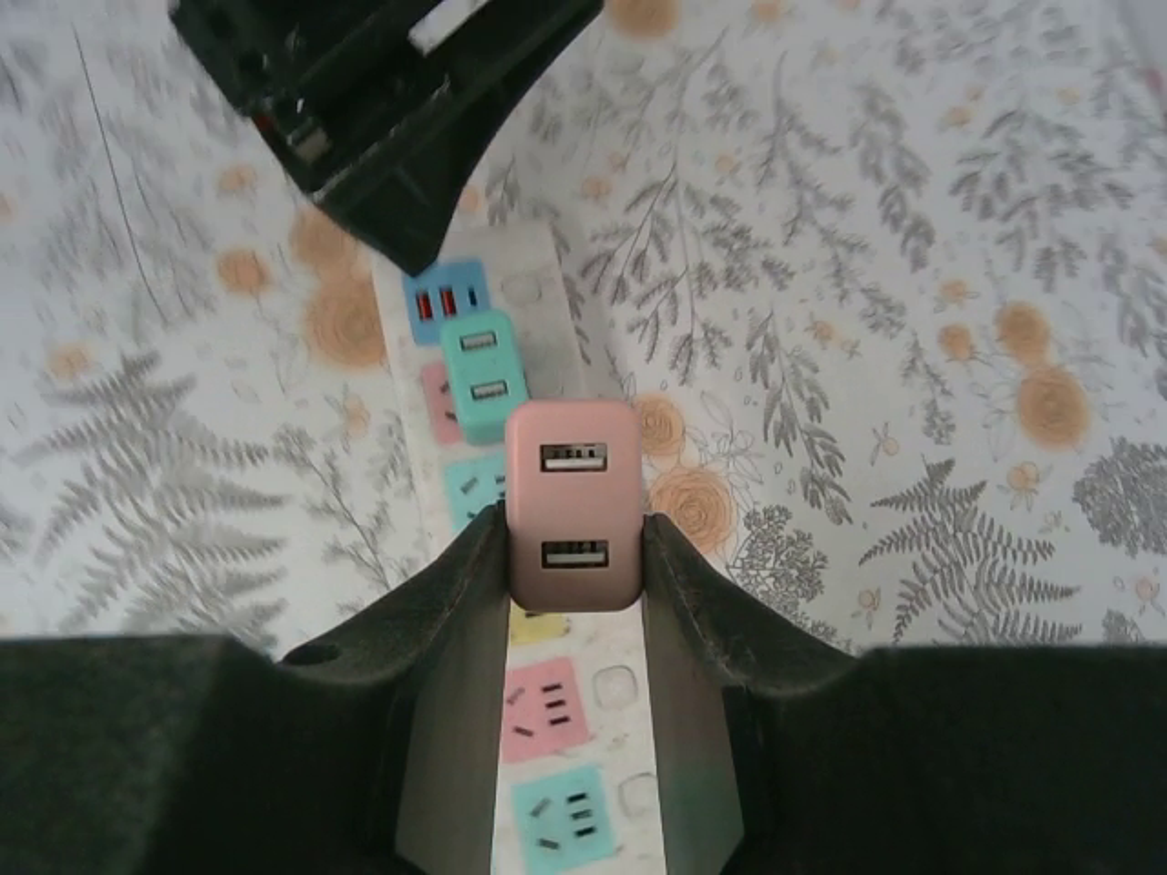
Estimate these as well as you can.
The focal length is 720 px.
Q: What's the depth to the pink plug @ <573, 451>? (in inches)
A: The distance between the lens and the pink plug @ <573, 451> is 5.2 inches.
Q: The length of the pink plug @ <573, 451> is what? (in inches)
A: Physically, the pink plug @ <573, 451> is about 1.6 inches in length.
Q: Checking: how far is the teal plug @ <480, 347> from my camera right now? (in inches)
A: In camera coordinates, the teal plug @ <480, 347> has a depth of 9.9 inches.
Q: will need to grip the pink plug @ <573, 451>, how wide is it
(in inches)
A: The real width of the pink plug @ <573, 451> is roughly 1.0 inches.
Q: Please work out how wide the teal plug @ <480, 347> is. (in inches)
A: The real-world width of the teal plug @ <480, 347> is close to 1.0 inches.
